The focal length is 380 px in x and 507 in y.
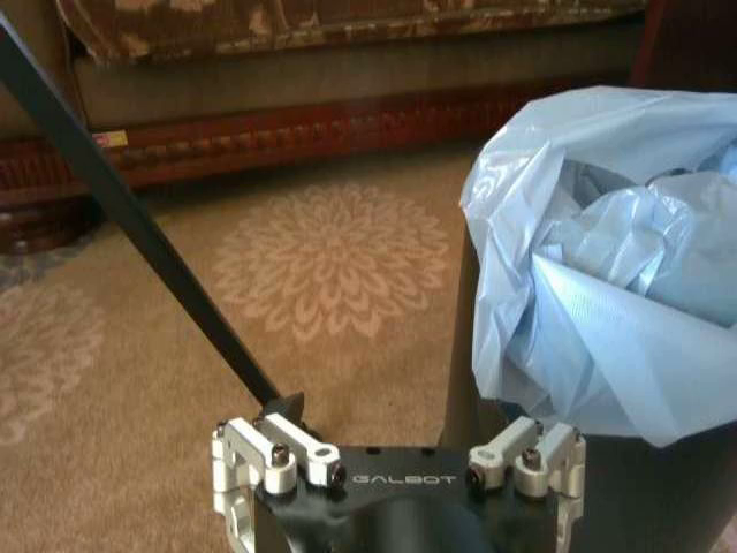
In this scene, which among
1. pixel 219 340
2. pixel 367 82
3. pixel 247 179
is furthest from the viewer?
pixel 247 179

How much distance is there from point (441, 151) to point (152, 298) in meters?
0.781

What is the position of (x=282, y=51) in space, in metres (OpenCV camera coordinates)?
(-0.176, -0.330, 0.719)

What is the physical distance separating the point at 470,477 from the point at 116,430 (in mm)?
478

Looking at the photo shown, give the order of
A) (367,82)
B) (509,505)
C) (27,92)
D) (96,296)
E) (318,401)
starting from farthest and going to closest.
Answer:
(367,82)
(96,296)
(318,401)
(27,92)
(509,505)

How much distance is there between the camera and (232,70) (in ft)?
2.301

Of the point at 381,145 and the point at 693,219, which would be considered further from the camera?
the point at 381,145

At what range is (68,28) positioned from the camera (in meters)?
0.597

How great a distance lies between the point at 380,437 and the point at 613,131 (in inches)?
13.38

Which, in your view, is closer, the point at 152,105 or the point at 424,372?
the point at 424,372

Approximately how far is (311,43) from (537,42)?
574 mm

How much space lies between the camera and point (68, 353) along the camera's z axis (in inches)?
20.85

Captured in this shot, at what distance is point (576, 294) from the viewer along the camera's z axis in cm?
16.9

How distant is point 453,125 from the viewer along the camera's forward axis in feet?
2.971

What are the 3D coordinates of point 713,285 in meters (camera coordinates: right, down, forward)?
(0.156, 0.002, 0.172)

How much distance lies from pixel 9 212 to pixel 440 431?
0.812m

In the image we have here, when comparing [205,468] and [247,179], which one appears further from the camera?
[247,179]

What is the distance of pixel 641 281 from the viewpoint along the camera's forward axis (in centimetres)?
17.7

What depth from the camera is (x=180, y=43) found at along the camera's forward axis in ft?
1.942

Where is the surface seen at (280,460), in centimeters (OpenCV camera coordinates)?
(-3.1, 4.4, 12.4)

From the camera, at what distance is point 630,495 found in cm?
23.6

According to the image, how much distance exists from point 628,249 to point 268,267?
23.24 inches

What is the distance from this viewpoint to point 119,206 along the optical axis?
0.253 m
